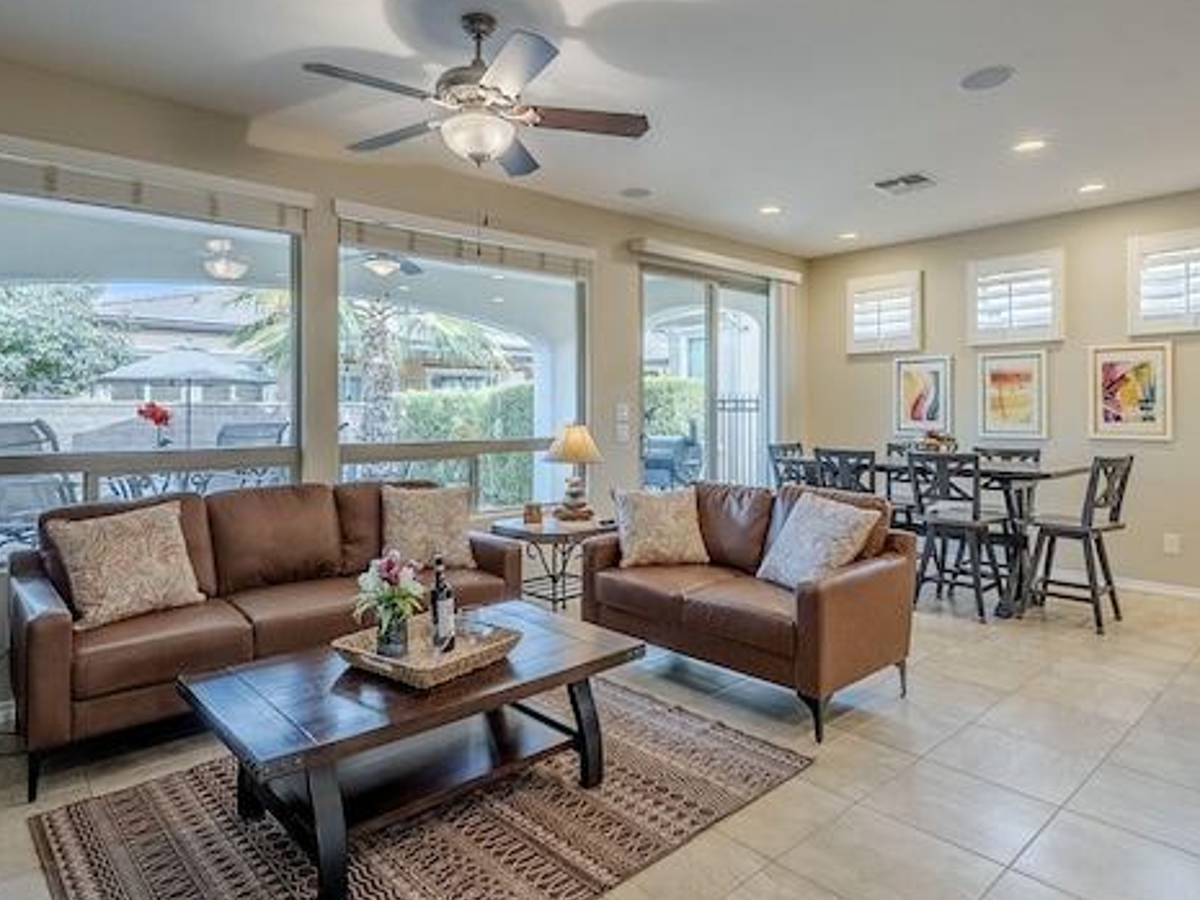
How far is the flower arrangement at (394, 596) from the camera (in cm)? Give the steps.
Edge pixels: (387, 549), (387, 631)
Actual size ≈ 25.9 cm
Size in the image = 631 − 549 = 82 px
Focal length ≈ 740 px
Distance = focal length × actual size ÷ size in the image = 740 × 25.9 ÷ 82 = 233.7 cm
